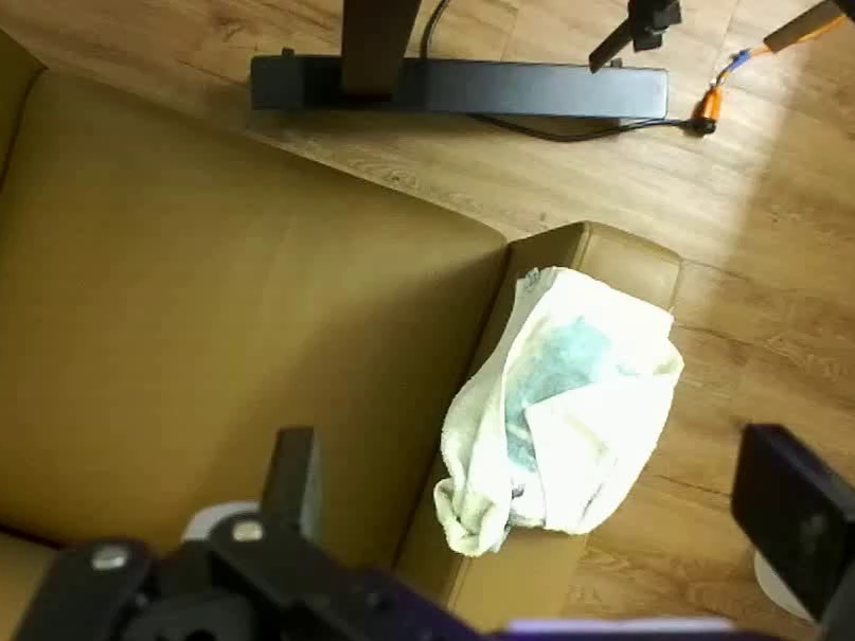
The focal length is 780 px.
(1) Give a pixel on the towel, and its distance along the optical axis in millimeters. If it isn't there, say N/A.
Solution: <594, 424>, 648 mm
